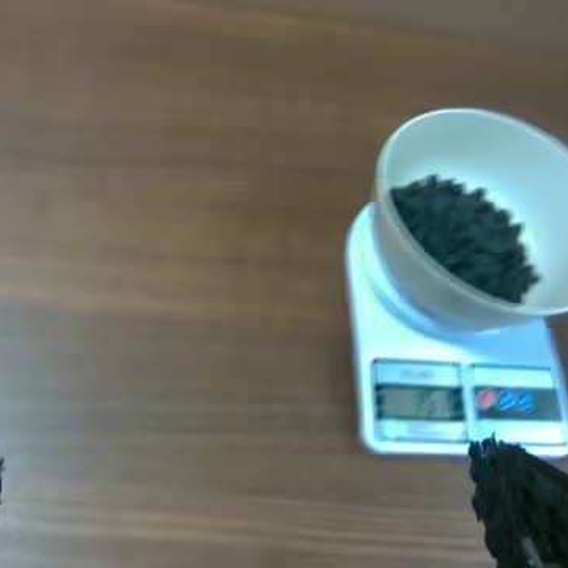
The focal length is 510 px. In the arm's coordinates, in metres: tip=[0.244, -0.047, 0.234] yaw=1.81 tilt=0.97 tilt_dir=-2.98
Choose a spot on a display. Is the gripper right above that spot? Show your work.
Display: at (407, 403)
Where the gripper would land: (200, 538)
Error right in the image ≈ 0.136 m
Error up in the image ≈ 0.084 m
Image right, in the arm's axes = (cos(yaw), sin(yaw)) = (cos(1.81), sin(1.81)) = (-0.237, 0.972)
Image up, in the arm's axes = (-sin(yaw), cos(yaw)) = (-0.972, -0.237)
Move = error right * image right + error up * image up = 0.136 * (-0.237, 0.972) + 0.084 * (-0.972, -0.237) = (-0.114, 0.112) m
Target = tip + move = (0.244, -0.047) + (-0.114, 0.112) = (0.130, 0.065) m
Distance to move = sqrt((-0.114)^2 + 0.112^2) = 0.160 m
Lined up (within 0.02 m)? 0.160 >= 0.02, so no
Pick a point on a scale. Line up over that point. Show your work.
Scale: at (456, 387)
Where the gripper would land: (200, 538)
Error right in the image ≈ 0.173 m
Error up in the image ≈ 0.097 m
Image right, in the arm's axes = (cos(yaw), sin(yaw)) = (cos(1.81), sin(1.81)) = (-0.237, 0.972)
Image up, in the arm's axes = (-sin(yaw), cos(yaw)) = (-0.972, -0.237)
Move = error right * image right + error up * image up = 0.173 * (-0.237, 0.972) + 0.097 * (-0.972, -0.237) = (-0.135, 0.145) m
Target = tip + move = (0.244, -0.047) + (-0.135, 0.145) = (0.109, 0.098) m
Distance to move = sqrt((-0.135)^2 + 0.145^2) = 0.198 m
Lined up to begin with (within 0.02 m)? 0.198 >= 0.02, so no
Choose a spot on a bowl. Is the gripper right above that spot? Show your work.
Bowl: at (477, 147)
Where the gripper would land: (200, 538)
Error right in the image ≈ 0.196 m
Error up in the image ≈ 0.270 m
Image right, in the arm's axes = (cos(yaw), sin(yaw)) = (cos(1.81), sin(1.81)) = (-0.237, 0.972)
Image up, in the arm's axes = (-sin(yaw), cos(yaw)) = (-0.972, -0.237)
Move = error right * image right + error up * image up = 0.196 * (-0.237, 0.972) + 0.270 * (-0.972, -0.237) = (-0.309, 0.127) m
Target = tip + move = (0.244, -0.047) + (-0.309, 0.127) = (-0.065, 0.080) m
Distance to move = sqrt((-0.309)^2 + 0.127^2) = 0.334 m
Lined up (within 0.02 m)? 0.334 >= 0.02, so no
